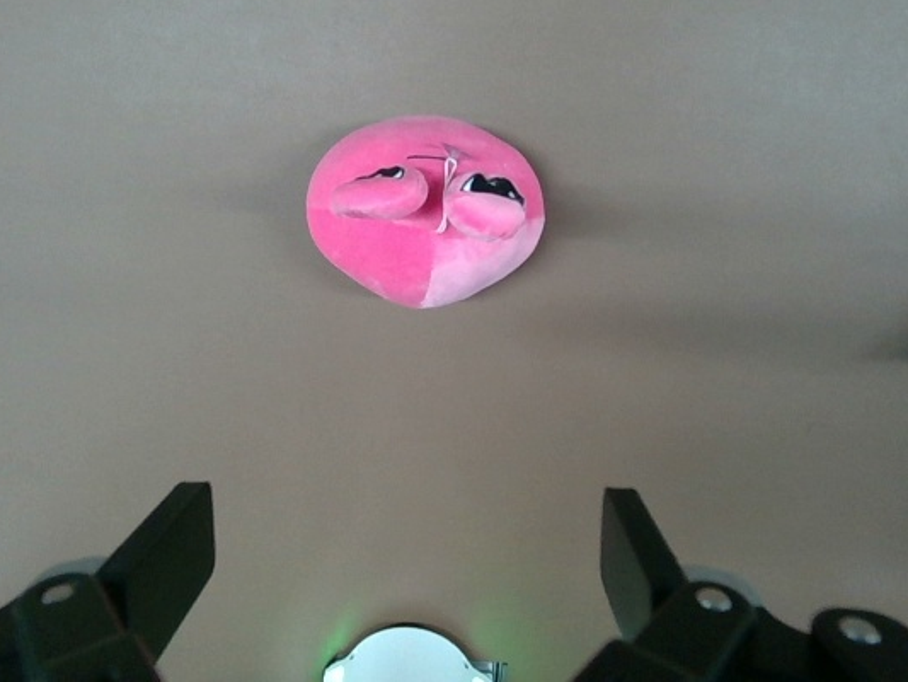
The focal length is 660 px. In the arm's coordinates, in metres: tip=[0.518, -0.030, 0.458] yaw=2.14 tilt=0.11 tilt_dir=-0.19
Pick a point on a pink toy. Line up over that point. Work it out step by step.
Pink toy: pixel (423, 203)
Going straight down, the gripper lands at: (468, 287)
Offset right in the picture ≈ -0.024 m
Offset up in the picture ≈ 0.068 m
Picture right, in the arm's axes = (cos(yaw), sin(yaw)) = (cos(2.14), sin(2.14)) = (-0.539, 0.842)
Picture up, in the arm's axes = (-sin(yaw), cos(yaw)) = (-0.842, -0.539)
Move = offset right × picture right + offset up × picture up = -0.024 × (-0.539, 0.842) + 0.068 × (-0.842, -0.539) = (-0.044, -0.057) m
Goal = tip + move = (0.518, -0.030) + (-0.044, -0.057) = (0.474, -0.087) m
Length of the move = √((-0.044)² + (-0.057)²) = 0.072 m
Lined up already (within 0.02 m)? 0.072 ≥ 0.02, so no
